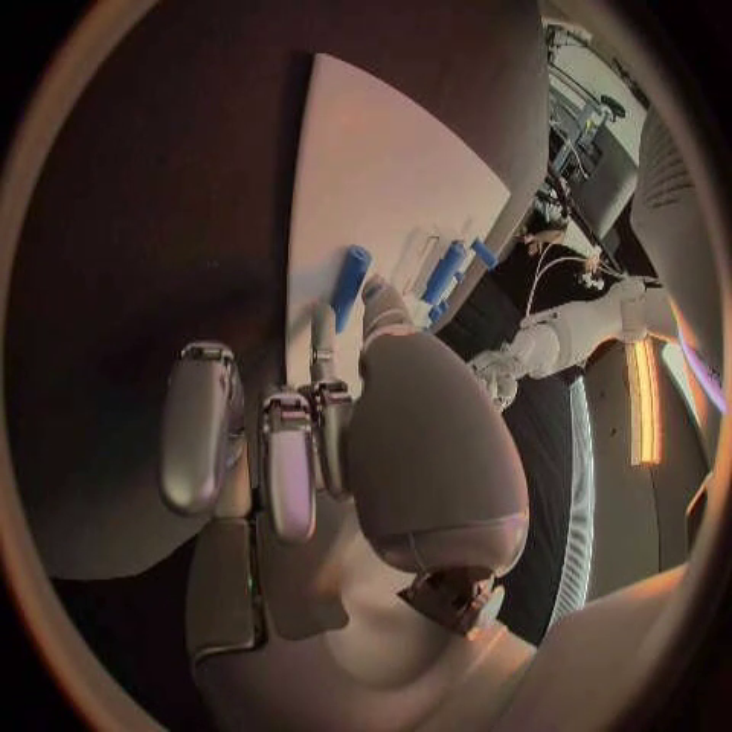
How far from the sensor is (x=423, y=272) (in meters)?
0.185

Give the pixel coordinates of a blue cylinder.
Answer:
(443, 273)

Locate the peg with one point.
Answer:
(351, 279)

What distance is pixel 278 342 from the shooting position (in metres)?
0.134

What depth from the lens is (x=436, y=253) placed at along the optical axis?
175 mm

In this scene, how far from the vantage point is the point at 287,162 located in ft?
0.209

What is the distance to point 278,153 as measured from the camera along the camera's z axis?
0.059 metres

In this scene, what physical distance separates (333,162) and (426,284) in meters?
0.156

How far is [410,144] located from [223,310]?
12.4cm

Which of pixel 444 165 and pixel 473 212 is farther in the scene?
pixel 473 212

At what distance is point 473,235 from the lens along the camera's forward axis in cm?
25.6

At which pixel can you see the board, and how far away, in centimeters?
(383, 151), 8.4 centimeters

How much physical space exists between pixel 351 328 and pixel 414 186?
10.7cm

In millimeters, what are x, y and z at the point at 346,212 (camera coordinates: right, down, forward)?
(-8, -64, 97)

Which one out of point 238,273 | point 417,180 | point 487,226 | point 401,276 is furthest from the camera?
point 487,226

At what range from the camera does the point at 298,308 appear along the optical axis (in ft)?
0.392

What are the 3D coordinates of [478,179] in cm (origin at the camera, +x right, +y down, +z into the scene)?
(12.1, -15.4, 16.0)

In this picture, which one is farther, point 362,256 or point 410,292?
point 410,292

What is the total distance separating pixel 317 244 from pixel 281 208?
2.6cm

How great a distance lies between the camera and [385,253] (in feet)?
0.482
